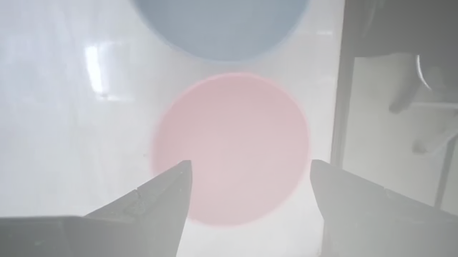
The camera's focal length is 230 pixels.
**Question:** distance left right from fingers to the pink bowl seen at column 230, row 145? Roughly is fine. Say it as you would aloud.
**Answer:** left: one centimetre

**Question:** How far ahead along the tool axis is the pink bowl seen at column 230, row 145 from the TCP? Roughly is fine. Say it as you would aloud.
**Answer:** fifteen centimetres

